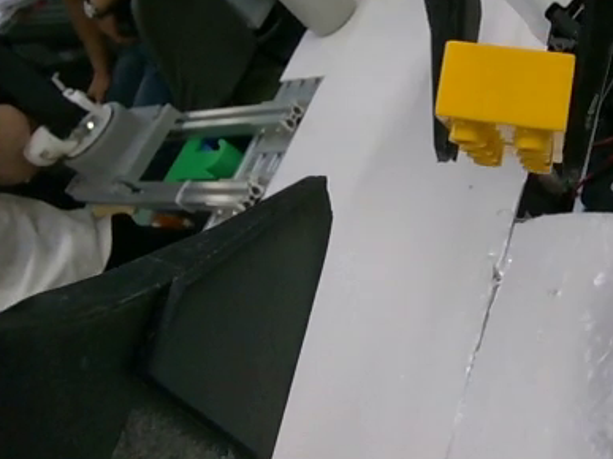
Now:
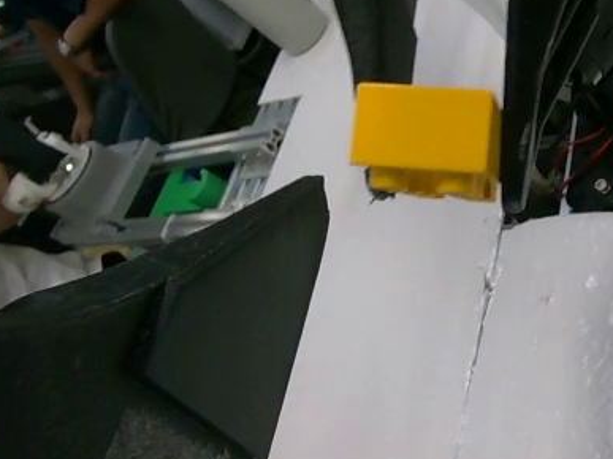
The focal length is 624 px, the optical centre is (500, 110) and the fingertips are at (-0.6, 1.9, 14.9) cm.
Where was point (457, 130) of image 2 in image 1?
[540, 90]
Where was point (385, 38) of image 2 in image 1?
[465, 4]
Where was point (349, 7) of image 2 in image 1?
out of view
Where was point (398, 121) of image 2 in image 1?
[484, 76]
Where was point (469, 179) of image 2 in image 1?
[547, 137]
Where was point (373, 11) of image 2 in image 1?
out of view
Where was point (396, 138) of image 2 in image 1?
[481, 93]
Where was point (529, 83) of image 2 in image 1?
[601, 56]
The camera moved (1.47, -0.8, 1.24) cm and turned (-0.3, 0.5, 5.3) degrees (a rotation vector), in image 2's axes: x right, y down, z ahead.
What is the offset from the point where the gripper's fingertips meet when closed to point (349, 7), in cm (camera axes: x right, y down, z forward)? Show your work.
In image 1: out of view, so can't triangulate
Depth ≈ 16.0 cm
Right of the camera = (x - centre x) * depth / focal length = (349 - 500) * 16.0 / 624 = -3.9 cm
Down from the camera = (y - centre y) * depth / focal length = (7 - 110) * 16.0 / 624 = -2.6 cm
From the fingertips = (right, down, depth) - fingertips = (-3.9, -2.6, 16.0) - (-0.6, 1.9, 14.9) = (-3.3, -4.5, 1.1) cm
If I closed now, would that point be between the fingertips? no
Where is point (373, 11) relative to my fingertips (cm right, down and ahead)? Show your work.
In image 1: out of view, so can't triangulate
Depth ≈ 16.0 cm
Right of the camera = (x - centre x) * depth / focal length = (373 - 500) * 16.0 / 624 = -3.3 cm
Down from the camera = (y - centre y) * depth / focal length = (11 - 110) * 16.0 / 624 = -2.5 cm
From the fingertips = (right, down, depth) - fingertips = (-3.3, -2.5, 16.0) - (-0.6, 1.9, 14.9) = (-2.7, -4.4, 1.1) cm
If I closed now, would that point be between the fingertips? no
